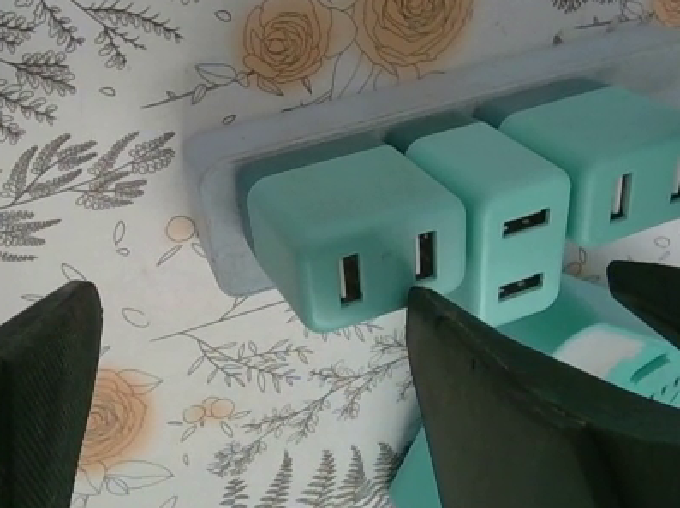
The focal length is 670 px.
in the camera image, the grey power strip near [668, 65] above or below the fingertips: above
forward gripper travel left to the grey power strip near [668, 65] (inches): 3.5
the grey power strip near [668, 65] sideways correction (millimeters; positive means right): +131
